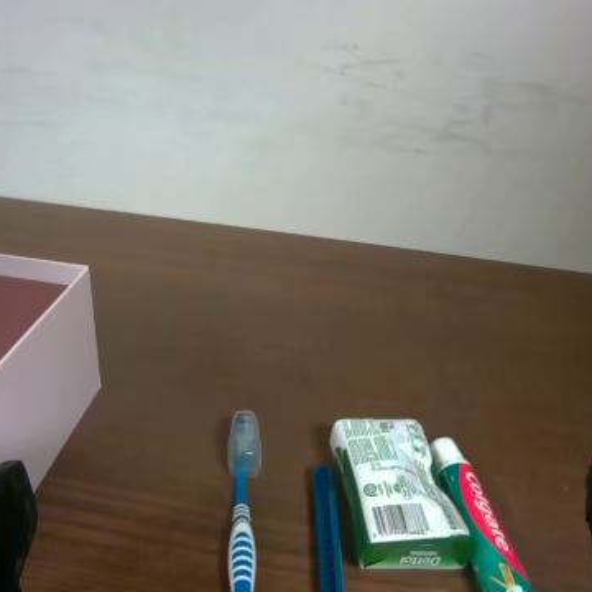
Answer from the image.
Question: If you numbered the toothbrush located at column 245, row 443 and the toothpaste tube located at column 497, row 564 from right to left, which would get number 1: the toothpaste tube located at column 497, row 564 or the toothbrush located at column 245, row 443?
Answer: The toothpaste tube.

Question: In image pixel coordinates, with x growing rightward, does the toothpaste tube located at column 497, row 564 have a smaller x value than the toothbrush located at column 245, row 443?
Answer: No.

Question: If the picture loses rows of pixels from its bottom, does the toothbrush located at column 245, row 443 outlast the toothpaste tube located at column 497, row 564?
Answer: Yes.

